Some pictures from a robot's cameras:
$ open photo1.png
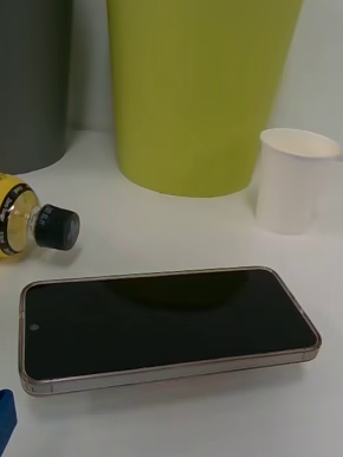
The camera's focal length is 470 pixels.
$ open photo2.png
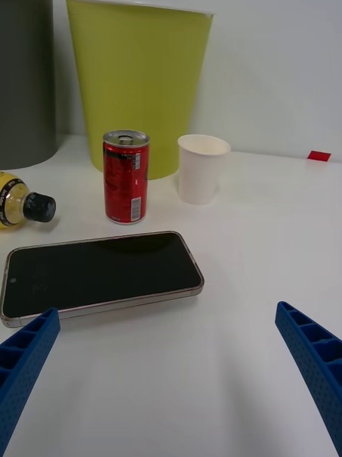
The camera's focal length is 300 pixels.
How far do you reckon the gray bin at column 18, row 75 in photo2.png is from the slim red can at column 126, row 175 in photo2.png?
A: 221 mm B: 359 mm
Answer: A: 221 mm
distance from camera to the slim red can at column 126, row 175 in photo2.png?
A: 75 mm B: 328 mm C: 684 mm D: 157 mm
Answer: B: 328 mm
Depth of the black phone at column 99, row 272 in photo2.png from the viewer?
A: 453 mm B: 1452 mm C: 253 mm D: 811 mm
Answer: C: 253 mm
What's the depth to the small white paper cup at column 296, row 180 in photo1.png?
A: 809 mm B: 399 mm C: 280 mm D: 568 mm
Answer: B: 399 mm
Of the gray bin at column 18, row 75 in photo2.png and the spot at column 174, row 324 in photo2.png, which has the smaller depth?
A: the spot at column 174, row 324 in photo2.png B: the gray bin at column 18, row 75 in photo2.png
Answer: A: the spot at column 174, row 324 in photo2.png
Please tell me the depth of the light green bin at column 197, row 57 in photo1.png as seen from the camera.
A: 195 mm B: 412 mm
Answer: B: 412 mm
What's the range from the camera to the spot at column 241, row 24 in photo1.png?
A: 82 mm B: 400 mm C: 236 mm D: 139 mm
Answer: B: 400 mm
